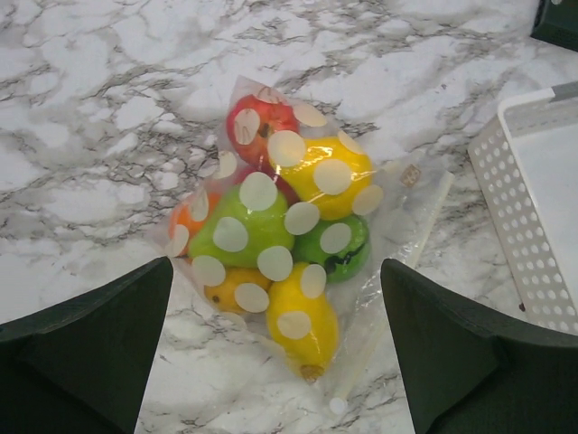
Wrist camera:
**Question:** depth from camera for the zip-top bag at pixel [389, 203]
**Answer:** Roughly 40.6 cm.

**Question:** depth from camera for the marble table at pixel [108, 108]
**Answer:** Roughly 42.9 cm.

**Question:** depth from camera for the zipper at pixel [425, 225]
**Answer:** Roughly 39.7 cm.

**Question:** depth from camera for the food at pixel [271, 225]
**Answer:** Roughly 26.9 cm.

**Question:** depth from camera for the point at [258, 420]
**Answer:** Roughly 35.5 cm.

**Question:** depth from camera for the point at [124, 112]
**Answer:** Roughly 42.8 cm.

